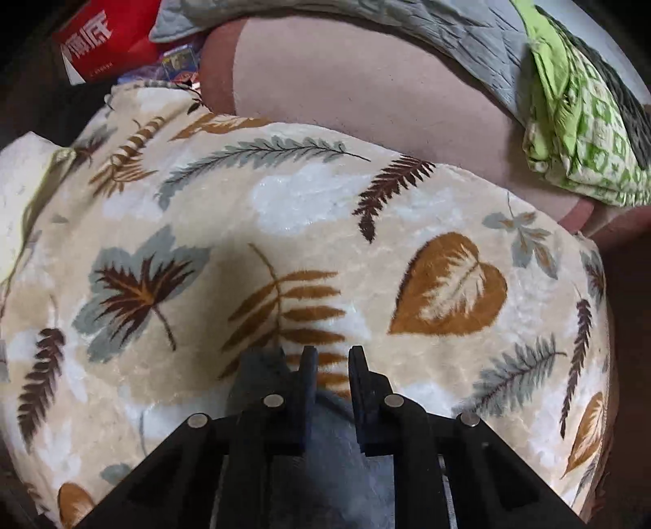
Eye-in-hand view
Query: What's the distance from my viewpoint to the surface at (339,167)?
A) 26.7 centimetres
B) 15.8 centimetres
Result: A)
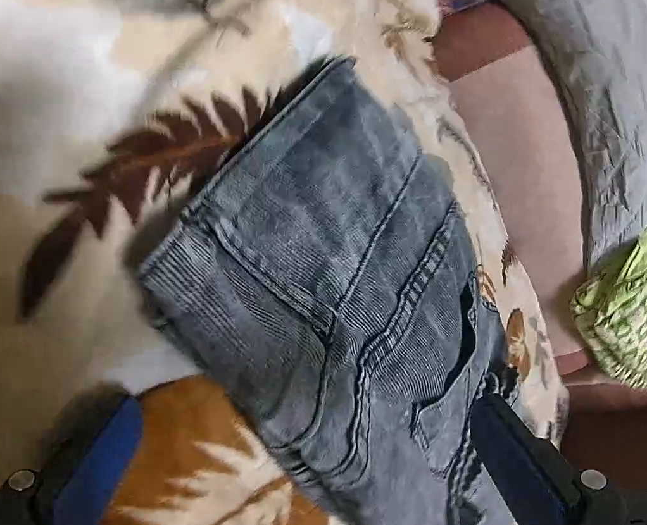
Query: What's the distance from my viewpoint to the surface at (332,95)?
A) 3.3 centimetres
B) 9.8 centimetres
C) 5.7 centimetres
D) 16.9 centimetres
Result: D)
